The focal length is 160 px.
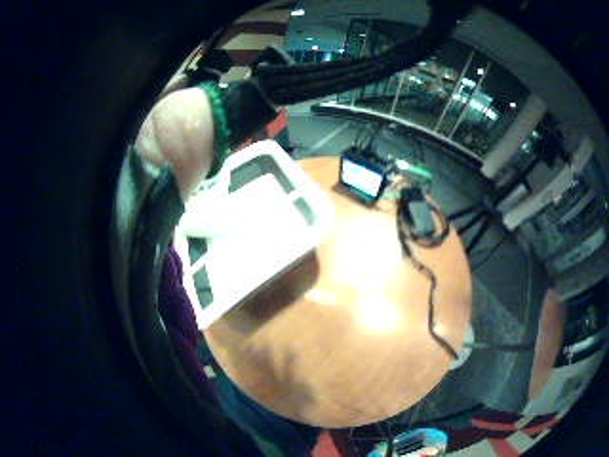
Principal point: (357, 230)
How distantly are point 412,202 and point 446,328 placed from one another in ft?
0.96

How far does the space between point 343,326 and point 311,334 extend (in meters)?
0.06

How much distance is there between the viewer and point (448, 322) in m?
0.25

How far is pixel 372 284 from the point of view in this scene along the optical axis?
28.9cm

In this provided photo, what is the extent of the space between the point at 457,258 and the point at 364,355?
0.29m

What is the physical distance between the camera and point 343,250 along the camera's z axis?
318 mm

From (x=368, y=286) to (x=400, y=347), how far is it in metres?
0.14

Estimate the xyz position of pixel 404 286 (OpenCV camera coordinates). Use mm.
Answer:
(95, 112, 290)

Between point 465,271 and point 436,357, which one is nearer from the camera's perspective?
point 436,357

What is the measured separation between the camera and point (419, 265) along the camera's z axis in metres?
0.31

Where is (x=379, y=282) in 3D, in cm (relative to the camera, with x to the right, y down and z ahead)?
(4.4, 10.2, 29.2)

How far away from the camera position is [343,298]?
10.77 inches

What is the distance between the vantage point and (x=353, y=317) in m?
0.26

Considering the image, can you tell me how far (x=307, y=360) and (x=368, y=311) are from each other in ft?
0.50

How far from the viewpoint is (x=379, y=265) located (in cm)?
30.9

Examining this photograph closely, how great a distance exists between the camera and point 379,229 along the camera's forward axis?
0.35 metres

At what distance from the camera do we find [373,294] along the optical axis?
0.921 feet

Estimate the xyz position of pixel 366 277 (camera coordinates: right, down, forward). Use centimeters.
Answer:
(1.8, 9.1, 29.6)

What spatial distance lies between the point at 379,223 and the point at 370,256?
0.08 m
